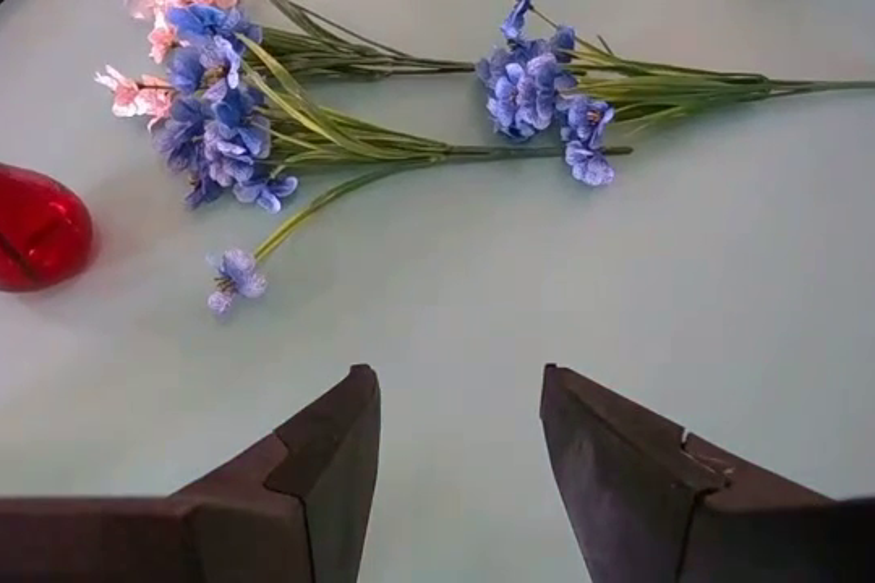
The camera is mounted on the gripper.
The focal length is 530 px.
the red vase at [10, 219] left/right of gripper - left
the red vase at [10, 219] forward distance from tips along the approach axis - 166 millimetres
